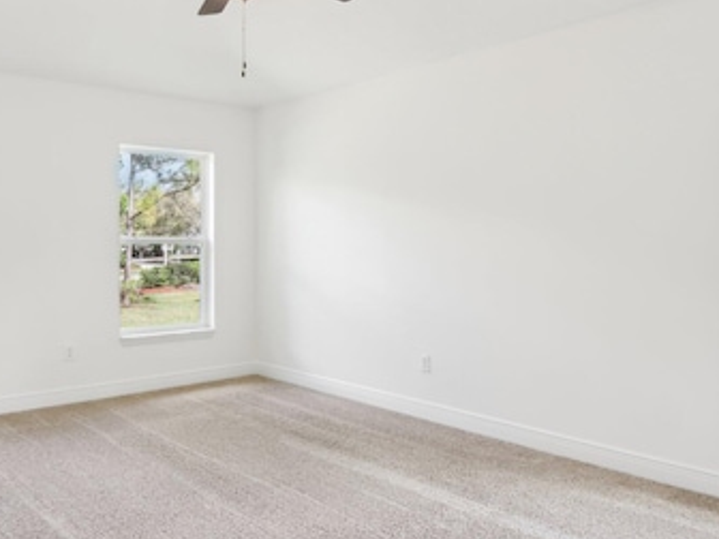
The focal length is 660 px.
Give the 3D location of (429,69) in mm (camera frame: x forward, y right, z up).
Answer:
(4714, 467, 1412)

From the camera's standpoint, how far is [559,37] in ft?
13.4

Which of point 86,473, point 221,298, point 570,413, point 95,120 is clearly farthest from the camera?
point 221,298

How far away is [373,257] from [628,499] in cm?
237

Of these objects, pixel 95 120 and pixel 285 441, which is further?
pixel 95 120

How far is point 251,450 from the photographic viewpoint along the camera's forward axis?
3984 mm

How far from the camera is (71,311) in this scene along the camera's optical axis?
193 inches

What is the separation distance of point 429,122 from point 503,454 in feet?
7.40

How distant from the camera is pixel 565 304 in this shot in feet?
13.6

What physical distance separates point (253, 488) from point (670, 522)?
6.34 ft

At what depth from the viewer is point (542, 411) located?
4.26m

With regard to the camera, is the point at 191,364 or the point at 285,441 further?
the point at 191,364

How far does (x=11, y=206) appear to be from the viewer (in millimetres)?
4529

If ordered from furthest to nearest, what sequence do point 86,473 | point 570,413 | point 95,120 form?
1. point 95,120
2. point 570,413
3. point 86,473

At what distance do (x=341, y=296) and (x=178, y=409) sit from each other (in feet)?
5.15

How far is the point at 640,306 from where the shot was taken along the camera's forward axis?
384 cm

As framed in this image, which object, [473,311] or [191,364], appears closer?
[473,311]

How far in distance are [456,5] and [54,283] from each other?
3.46m

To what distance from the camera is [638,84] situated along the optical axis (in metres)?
3.79

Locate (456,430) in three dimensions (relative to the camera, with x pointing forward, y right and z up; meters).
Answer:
(4.59, 0.62, -1.08)

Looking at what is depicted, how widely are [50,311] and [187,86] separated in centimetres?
210

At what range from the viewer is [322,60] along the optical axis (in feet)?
15.5

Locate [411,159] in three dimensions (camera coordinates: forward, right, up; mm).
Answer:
(4862, 357, 804)
